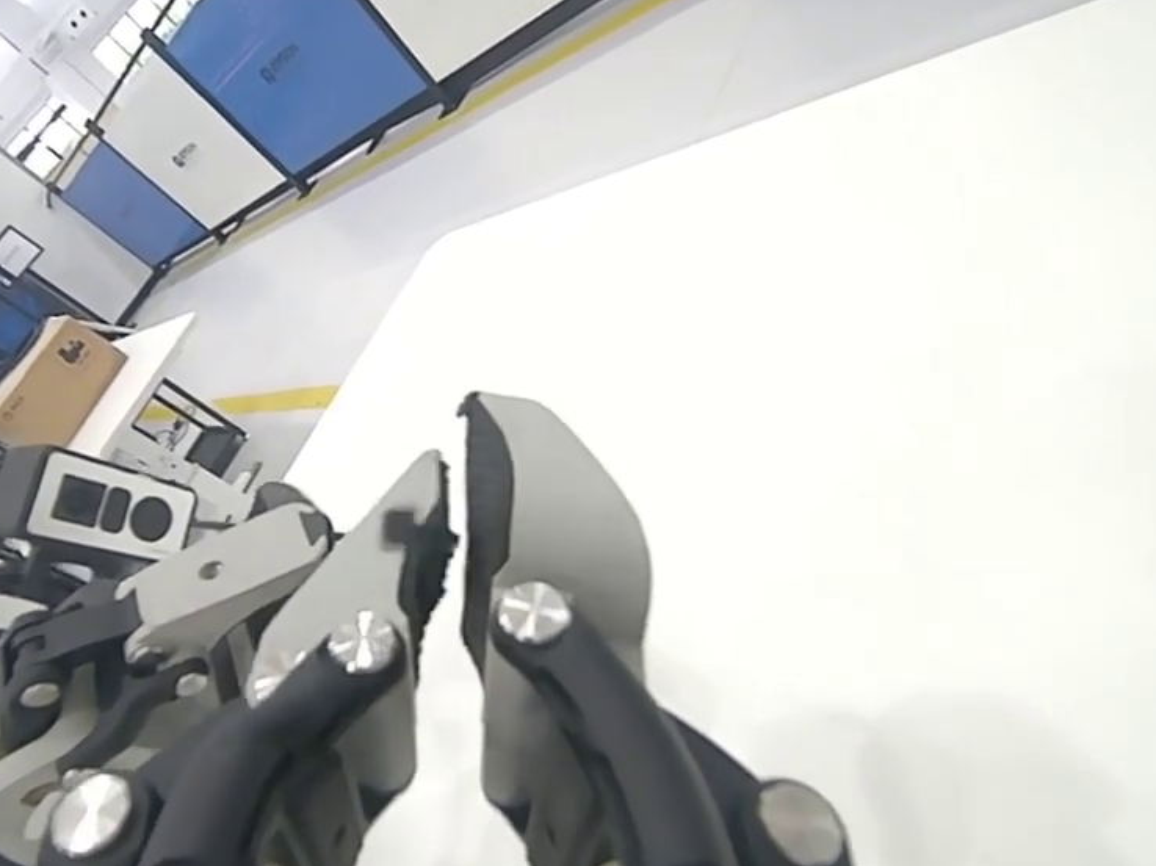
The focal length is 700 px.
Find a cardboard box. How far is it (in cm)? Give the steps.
Pixel: (65, 375)
Edge pixels: (9, 444), (93, 331)
Size in pixels = √((93 - 9)² + (444 - 331)²) = 141 px
Physical size ≈ 30.7 cm
Depth = focal length × physical size / size in pixels = 700 × 30.7 / 141 = 152.4 cm
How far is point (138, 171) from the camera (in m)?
4.427
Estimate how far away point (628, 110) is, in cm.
207.0
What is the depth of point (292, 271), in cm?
345.8
